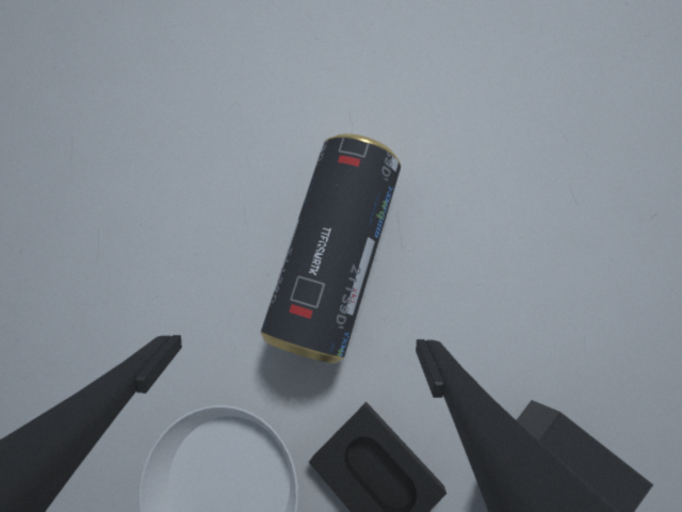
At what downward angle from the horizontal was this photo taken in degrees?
76 degrees.
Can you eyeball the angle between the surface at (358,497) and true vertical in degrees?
90 degrees.
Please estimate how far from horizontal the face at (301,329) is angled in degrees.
5 degrees.
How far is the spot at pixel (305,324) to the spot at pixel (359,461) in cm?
9.9 cm.
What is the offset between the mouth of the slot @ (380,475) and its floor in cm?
1.2 cm.
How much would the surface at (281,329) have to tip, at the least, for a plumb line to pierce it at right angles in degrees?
19 degrees.
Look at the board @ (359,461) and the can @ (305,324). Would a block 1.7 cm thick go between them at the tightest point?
Yes.
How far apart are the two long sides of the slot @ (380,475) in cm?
2.4 cm.
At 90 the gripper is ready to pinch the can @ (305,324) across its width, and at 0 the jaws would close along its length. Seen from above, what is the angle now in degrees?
74 degrees.
